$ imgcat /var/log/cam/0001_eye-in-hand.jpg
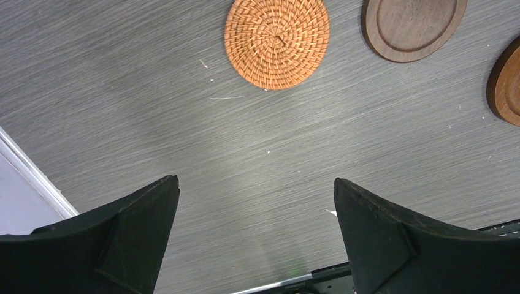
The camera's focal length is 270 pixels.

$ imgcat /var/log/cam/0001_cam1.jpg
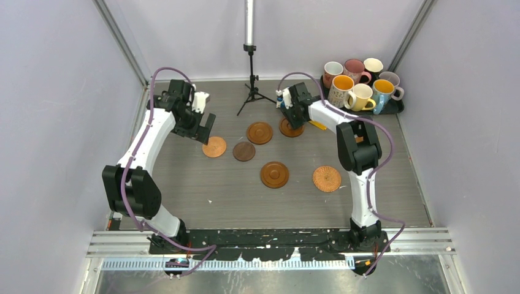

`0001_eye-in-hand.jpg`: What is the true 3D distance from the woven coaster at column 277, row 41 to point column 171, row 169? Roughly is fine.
7 in

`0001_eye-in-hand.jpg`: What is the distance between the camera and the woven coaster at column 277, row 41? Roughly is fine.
10 in

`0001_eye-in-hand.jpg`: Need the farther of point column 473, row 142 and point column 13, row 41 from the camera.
point column 473, row 142

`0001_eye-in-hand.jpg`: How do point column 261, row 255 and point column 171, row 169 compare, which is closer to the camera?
point column 171, row 169

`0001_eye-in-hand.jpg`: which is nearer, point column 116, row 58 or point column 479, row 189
point column 116, row 58

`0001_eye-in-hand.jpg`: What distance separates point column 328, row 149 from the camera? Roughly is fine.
12 in

